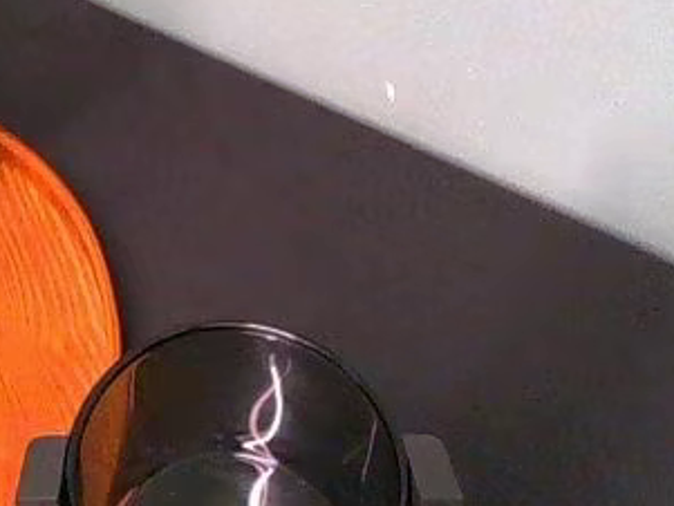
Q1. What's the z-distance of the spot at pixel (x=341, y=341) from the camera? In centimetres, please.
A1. 31.9 centimetres

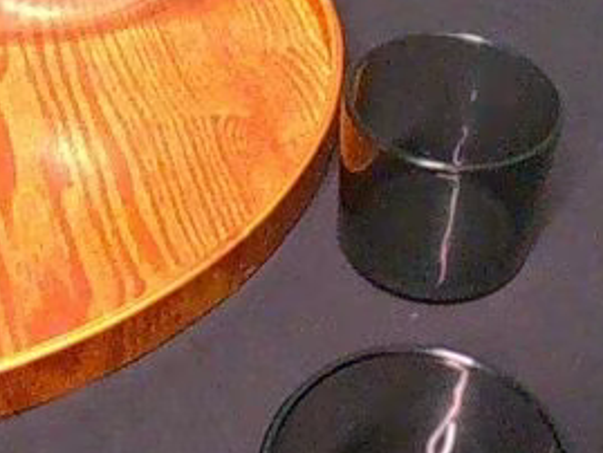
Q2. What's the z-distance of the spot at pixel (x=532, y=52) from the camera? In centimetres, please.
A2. 37.3 centimetres

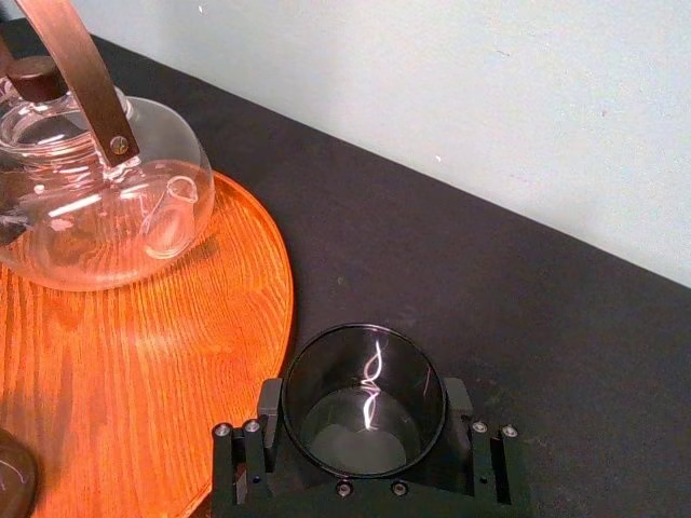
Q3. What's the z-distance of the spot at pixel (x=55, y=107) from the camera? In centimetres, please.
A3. 23.6 centimetres

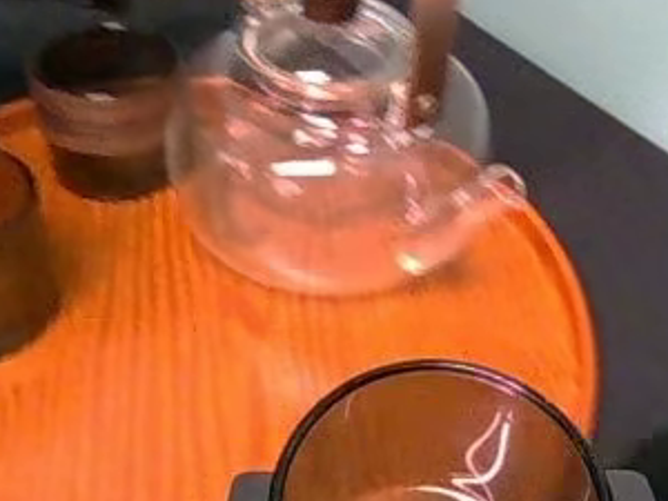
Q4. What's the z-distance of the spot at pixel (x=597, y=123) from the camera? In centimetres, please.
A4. 49.9 centimetres

